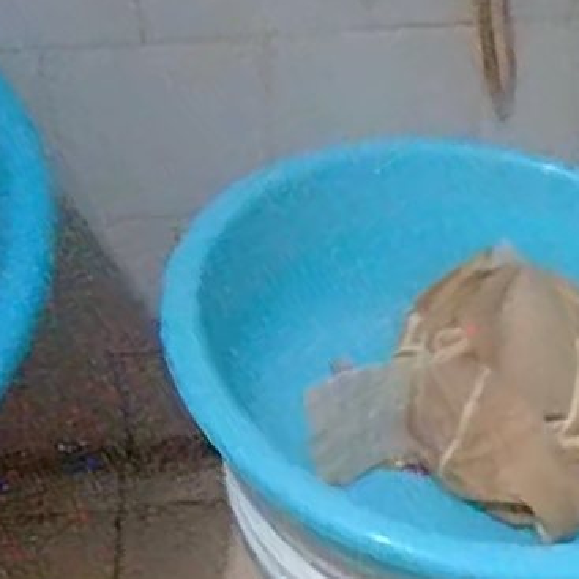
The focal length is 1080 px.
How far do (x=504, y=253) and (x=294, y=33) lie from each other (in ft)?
0.70

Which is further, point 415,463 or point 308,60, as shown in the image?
point 308,60

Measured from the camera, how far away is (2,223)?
31.61 inches

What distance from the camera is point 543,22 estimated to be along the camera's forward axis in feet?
2.50

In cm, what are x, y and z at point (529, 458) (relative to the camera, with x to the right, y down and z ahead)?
(13.7, 9.6, 60.6)

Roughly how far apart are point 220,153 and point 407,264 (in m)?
0.22

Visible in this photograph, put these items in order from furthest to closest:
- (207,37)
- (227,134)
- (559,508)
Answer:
(227,134), (207,37), (559,508)

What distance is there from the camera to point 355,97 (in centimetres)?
80.9

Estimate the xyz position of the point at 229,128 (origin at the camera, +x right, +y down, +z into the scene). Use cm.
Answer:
(-4.4, -12.0, 82.2)

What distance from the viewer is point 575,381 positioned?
648 mm

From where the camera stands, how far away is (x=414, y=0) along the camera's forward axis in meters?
0.74

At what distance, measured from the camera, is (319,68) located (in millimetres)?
793

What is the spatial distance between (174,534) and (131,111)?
346mm

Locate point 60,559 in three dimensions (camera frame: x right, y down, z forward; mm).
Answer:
(-186, 220, 877)

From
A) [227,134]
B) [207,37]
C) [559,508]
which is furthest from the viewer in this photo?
[227,134]

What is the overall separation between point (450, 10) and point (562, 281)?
203 mm

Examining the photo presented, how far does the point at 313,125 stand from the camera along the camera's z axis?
83.0 cm

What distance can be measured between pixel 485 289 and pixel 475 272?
0.056 ft

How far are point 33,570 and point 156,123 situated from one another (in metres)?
0.37

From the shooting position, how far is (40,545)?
872 mm

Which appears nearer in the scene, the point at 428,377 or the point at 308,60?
the point at 428,377

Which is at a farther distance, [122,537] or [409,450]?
[122,537]

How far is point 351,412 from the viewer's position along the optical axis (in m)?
0.61
